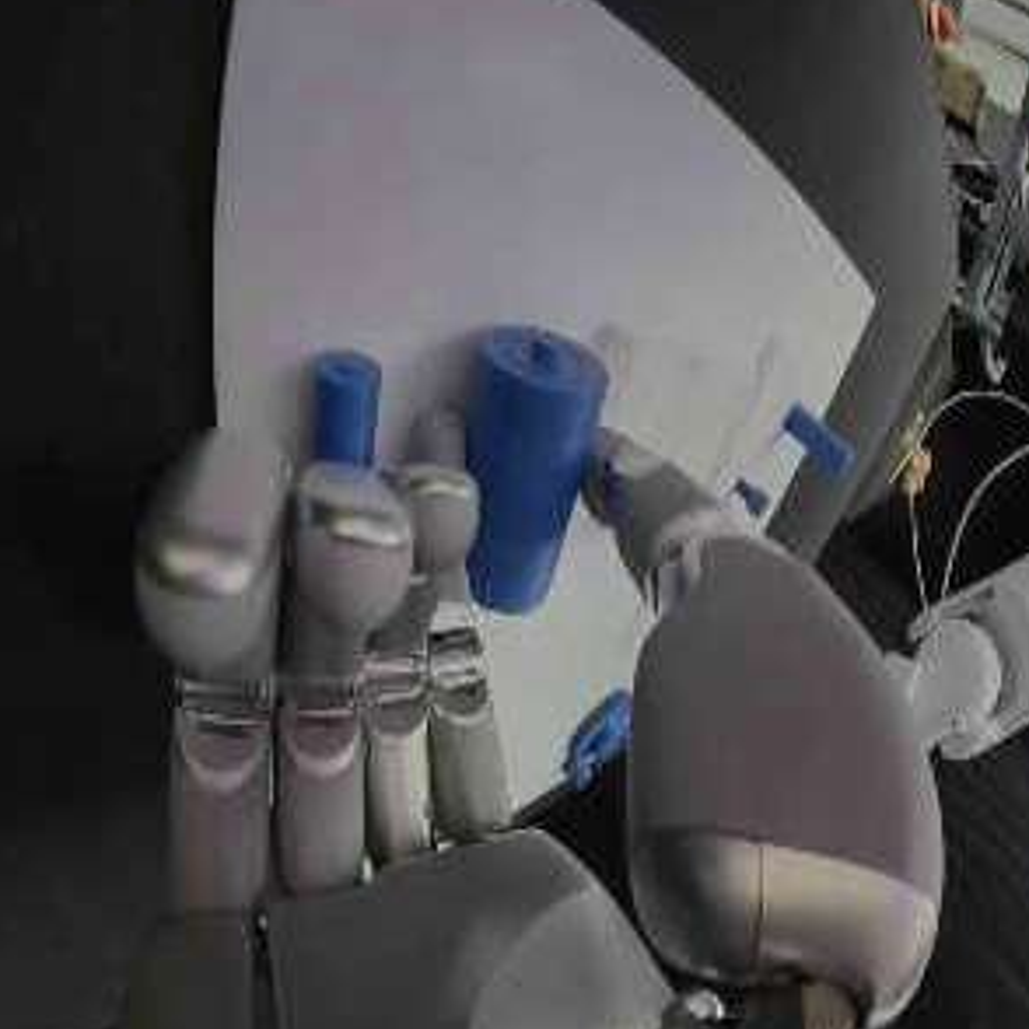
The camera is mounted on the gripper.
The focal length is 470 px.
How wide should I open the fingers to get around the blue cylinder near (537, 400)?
Just about 2.8 cm.
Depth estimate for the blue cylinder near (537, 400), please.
Its depth is about 9.9 cm.
